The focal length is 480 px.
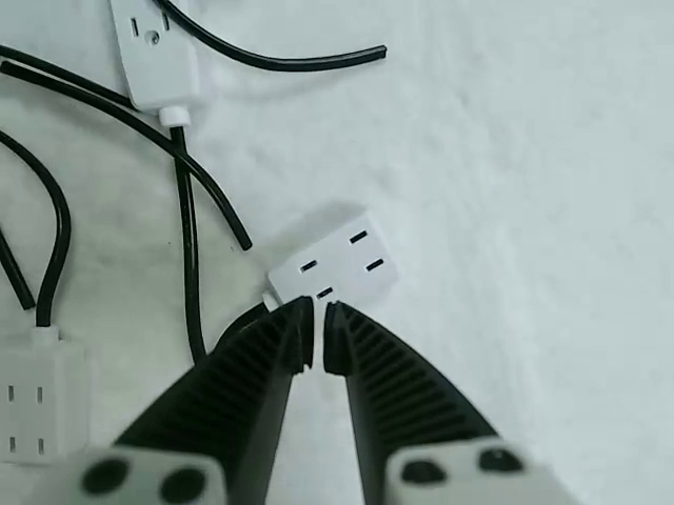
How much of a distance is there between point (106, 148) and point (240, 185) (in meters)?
0.059

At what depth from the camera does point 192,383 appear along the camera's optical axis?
9.7 centimetres

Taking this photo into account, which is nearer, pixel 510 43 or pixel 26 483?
pixel 510 43

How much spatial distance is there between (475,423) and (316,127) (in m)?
0.135

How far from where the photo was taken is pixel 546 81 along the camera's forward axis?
181 mm

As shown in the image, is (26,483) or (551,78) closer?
(551,78)

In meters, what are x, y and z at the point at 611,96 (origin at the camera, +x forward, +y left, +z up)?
(0.179, -0.104, 0.056)

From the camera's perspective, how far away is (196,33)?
0.173 m

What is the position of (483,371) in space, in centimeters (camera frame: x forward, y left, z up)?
(19.6, -6.2, -5.2)

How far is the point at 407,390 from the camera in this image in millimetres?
97

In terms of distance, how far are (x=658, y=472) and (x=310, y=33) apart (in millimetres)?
226

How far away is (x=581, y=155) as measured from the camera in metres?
0.182

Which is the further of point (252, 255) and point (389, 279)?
point (252, 255)

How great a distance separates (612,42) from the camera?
0.579 feet

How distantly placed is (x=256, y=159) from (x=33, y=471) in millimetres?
180

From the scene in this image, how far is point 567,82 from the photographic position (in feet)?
0.590

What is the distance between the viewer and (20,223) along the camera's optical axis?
20.9 centimetres

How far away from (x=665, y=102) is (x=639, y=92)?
10 mm

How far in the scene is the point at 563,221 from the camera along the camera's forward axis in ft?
0.610

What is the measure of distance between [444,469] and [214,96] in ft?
0.544

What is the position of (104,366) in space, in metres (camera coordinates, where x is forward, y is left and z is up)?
(0.213, 0.100, -0.054)
